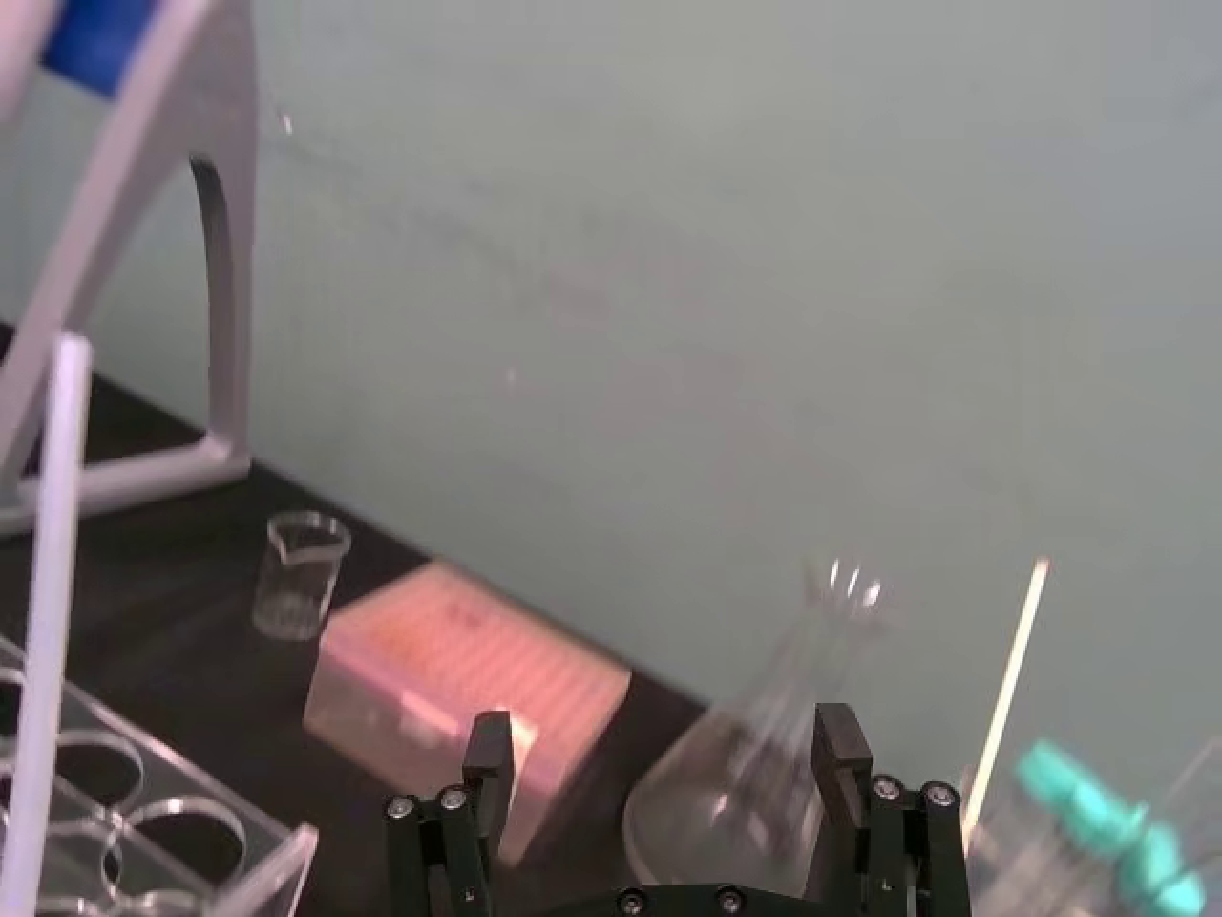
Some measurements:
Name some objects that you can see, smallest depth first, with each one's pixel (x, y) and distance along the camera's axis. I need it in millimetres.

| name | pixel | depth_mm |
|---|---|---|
| white plastic rod | [56, 595] | 164 |
| tube with teal cap | [1058, 833] | 278 |
| pink pipette tip box | [401, 677] | 302 |
| glass erlenmeyer flask | [736, 797] | 303 |
| white plastic rod | [1030, 606] | 340 |
| gray plastic stand | [189, 90] | 341 |
| small glass beaker | [304, 554] | 356 |

